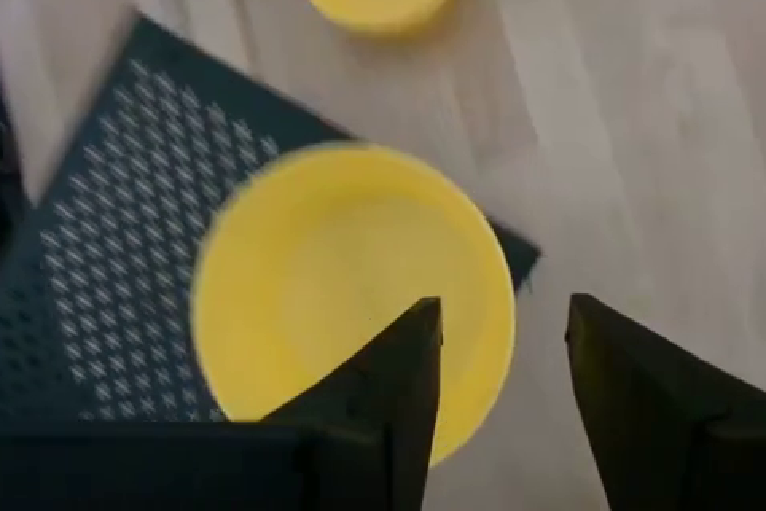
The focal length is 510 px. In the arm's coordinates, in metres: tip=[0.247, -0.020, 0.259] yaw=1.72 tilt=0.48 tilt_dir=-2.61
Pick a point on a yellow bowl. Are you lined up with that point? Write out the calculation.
Yellow bowl: pixel (349, 234)
Where the gripper would land: (535, 285)
Offset right in the image ≈ -0.076 m
Offset up in the image ≈ 0.026 m
Image right, in the arm's axes = (cos(yaw), sin(yaw)) = (cos(1.72), sin(1.72)) = (-0.149, 0.989)
Image up, in the arm's axes = (-sin(yaw), cos(yaw)) = (-0.989, -0.149)
Move = offset right × image right + offset up × image up = -0.076 × (-0.149, 0.989) + 0.026 × (-0.989, -0.149) = (-0.014, -0.079) m
New position = tip + move = (0.247, -0.020) + (-0.014, -0.079) = (0.233, -0.099) m
Distance to move = √((-0.014)² + (-0.079)²) = 0.080 m
Lined up (within 0.02 m)? 0.080 ≥ 0.02, so no
